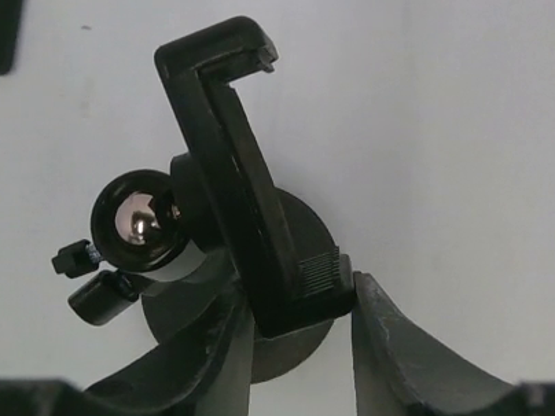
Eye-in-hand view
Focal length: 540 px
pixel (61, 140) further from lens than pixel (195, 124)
Yes.
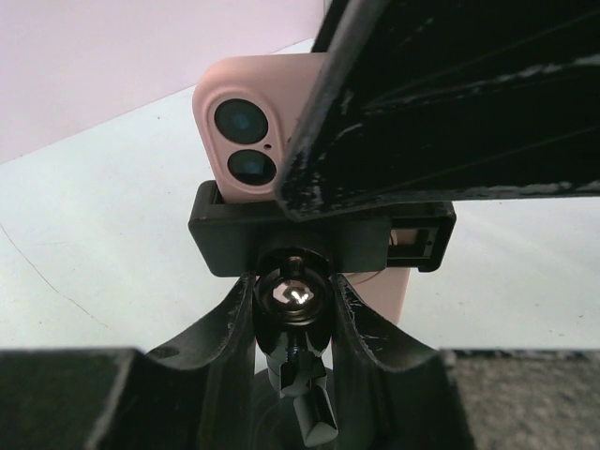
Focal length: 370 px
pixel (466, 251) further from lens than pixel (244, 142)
Yes.
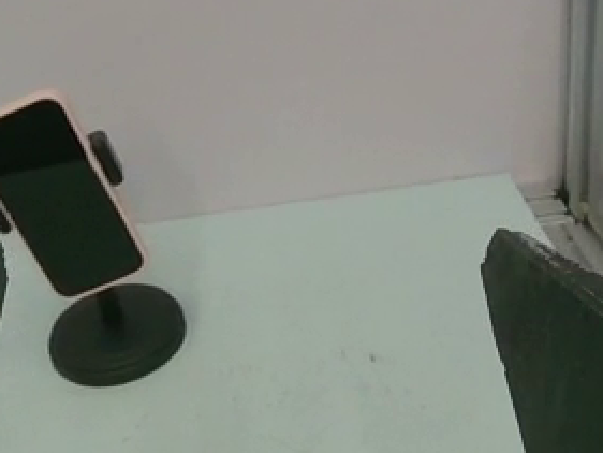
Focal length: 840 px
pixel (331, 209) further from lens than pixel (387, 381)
Yes.
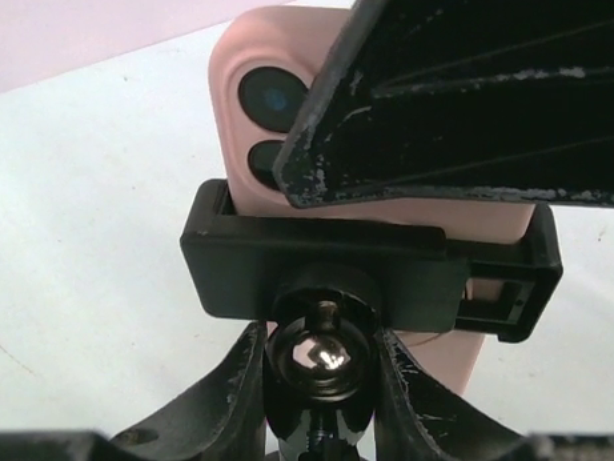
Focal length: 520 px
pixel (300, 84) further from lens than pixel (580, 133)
Yes.
